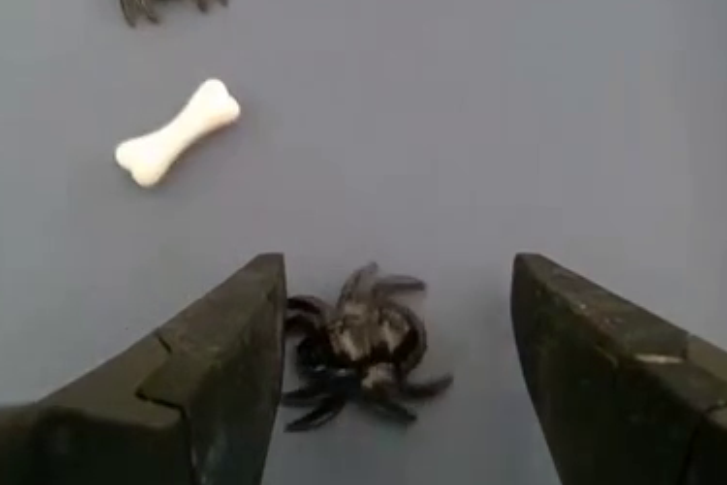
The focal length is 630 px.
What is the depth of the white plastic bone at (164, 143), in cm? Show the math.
Actual size: about 2.5 cm
Edges: (128, 171), (229, 93)
Apparent size = sqrt((229 - 128)^2 + (171 - 93)^2) = 128 px
Distance from the camera = focal length * actual size / apparent size = 630 * 2.5 / 128 = 12.3 cm
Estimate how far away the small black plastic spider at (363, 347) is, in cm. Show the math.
Actual size: about 2.4 cm
Edges: (356, 270), (369, 409)
Apparent size = sqrt((369 - 356)^2 + (409 - 270)^2) = 140 px
Distance from the camera = focal length * actual size / apparent size = 630 * 2.4 / 140 = 10.8 cm
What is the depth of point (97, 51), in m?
0.133
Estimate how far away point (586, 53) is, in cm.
14.1
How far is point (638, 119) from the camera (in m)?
0.134
